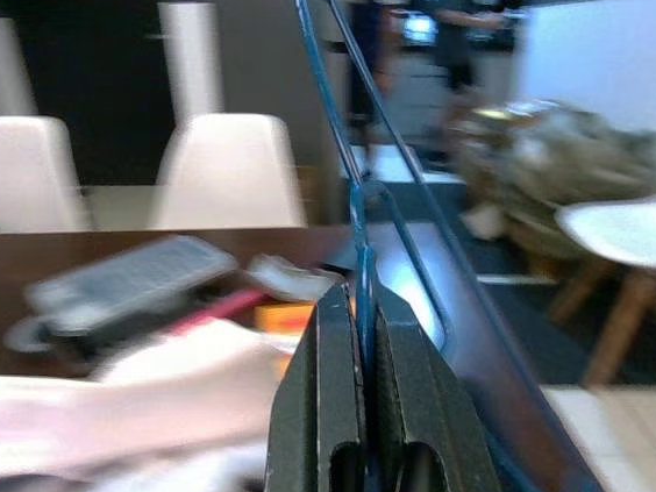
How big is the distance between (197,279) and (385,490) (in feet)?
1.283

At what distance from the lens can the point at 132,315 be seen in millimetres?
394

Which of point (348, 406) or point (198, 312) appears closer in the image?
point (348, 406)

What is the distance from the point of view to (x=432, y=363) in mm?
81

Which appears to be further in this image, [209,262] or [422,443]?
[209,262]

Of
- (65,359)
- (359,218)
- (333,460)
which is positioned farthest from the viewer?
(65,359)

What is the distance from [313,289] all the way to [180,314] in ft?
0.441

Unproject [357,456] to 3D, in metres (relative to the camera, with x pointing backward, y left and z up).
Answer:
(-0.068, -0.004, -0.030)

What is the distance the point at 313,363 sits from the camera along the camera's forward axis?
8.2cm

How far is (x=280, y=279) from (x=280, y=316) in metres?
0.061

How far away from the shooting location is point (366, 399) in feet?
0.283

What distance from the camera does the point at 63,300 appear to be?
411 millimetres

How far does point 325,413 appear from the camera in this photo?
0.232ft

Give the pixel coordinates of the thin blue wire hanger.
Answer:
(330, 101)

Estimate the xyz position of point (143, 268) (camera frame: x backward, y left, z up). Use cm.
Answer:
(-46.1, 18.2, -2.2)

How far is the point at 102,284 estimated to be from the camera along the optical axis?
0.434 m

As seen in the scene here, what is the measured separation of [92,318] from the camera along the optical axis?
388 millimetres
